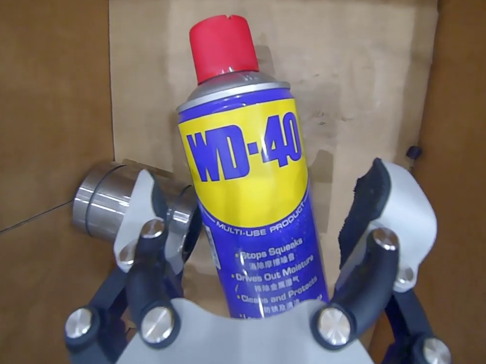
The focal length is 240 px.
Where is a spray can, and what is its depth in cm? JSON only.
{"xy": [238, 123], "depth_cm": 10.0}
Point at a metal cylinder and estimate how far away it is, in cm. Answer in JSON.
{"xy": [101, 198], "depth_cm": 13.9}
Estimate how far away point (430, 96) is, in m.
0.14
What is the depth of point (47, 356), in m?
0.13
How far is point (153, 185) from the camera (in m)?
0.10
